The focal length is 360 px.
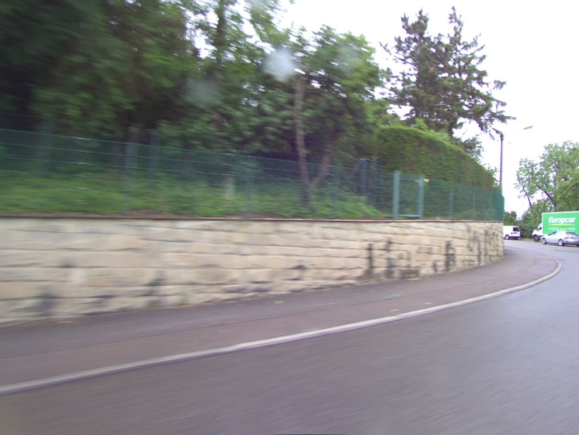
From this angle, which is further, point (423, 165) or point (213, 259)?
point (423, 165)

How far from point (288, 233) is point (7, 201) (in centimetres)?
502

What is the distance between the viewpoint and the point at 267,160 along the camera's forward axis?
11004 mm

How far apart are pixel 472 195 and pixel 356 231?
271 inches

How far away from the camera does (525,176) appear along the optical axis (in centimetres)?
6064

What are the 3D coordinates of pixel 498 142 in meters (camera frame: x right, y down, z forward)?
(15.26, -5.26, 25.23)

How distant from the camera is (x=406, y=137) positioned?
37.2 feet

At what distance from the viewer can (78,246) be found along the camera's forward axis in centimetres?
615

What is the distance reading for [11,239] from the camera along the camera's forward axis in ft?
18.9

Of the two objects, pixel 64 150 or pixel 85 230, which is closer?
pixel 85 230

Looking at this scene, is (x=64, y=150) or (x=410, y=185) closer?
(x=64, y=150)

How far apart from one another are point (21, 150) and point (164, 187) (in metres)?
4.01

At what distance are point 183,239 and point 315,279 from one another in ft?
10.3

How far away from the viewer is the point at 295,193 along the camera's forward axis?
31.2 feet

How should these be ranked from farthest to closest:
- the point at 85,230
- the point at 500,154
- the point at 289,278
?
the point at 500,154
the point at 289,278
the point at 85,230

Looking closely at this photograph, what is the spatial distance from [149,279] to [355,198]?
618 centimetres

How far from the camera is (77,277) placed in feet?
20.0

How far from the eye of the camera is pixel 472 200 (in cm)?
1332

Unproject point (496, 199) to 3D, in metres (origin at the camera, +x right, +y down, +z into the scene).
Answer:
(9.75, -0.81, 16.24)

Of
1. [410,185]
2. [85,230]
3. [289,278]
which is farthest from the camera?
[410,185]

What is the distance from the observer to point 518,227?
4935 centimetres

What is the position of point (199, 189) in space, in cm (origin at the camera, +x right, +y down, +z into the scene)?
(-202, -62, 817)

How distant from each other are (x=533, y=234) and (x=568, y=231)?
11.3 m
